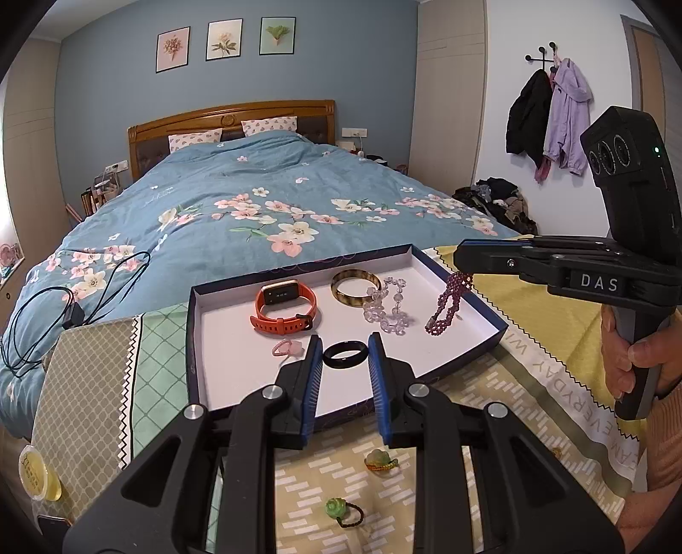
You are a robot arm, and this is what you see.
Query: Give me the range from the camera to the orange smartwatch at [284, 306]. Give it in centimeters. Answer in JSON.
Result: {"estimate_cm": 29.0}
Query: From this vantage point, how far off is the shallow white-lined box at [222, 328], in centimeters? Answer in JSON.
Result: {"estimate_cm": 25.6}
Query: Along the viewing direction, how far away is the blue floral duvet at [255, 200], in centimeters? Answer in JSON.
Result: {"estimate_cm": 76.5}
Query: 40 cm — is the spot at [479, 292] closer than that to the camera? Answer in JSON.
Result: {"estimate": true}
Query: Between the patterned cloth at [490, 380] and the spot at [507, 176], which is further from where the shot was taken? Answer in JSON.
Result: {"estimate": "spot at [507, 176]"}
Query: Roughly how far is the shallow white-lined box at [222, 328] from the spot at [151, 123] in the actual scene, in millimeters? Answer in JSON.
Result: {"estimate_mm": 2255}
